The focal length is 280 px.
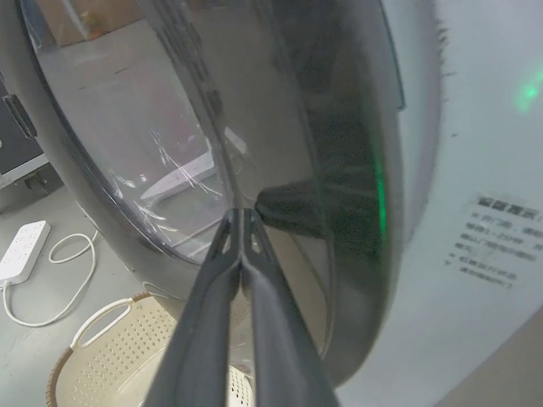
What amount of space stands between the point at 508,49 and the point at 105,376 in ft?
2.087

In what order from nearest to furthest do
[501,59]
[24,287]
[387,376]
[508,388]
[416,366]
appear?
[501,59] < [416,366] < [387,376] < [508,388] < [24,287]

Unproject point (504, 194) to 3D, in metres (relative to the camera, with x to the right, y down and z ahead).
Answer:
(0.091, -0.003, 0.118)

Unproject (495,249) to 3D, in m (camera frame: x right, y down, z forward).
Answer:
(0.099, 0.020, 0.133)

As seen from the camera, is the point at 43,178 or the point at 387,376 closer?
the point at 387,376

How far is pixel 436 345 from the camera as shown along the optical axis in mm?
190

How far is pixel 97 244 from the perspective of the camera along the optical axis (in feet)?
2.570

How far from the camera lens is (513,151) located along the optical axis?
108 mm

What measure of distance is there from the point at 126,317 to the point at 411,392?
0.441 metres

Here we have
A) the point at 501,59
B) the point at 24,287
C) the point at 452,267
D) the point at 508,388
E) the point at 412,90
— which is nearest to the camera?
the point at 501,59

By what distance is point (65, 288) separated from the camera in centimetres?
67.0

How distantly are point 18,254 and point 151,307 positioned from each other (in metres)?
0.591

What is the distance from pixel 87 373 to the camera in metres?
0.426

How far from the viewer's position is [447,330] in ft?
0.582

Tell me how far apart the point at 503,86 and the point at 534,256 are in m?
0.074

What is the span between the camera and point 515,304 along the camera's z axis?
0.142 metres

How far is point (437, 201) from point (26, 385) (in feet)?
2.533

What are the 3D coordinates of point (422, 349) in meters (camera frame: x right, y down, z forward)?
(0.103, 0.100, 0.201)

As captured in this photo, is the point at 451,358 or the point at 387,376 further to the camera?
the point at 387,376

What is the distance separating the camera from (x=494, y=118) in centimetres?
10.6

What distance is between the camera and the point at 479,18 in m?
0.092

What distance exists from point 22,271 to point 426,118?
3.215 ft

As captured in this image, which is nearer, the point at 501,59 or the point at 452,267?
the point at 501,59
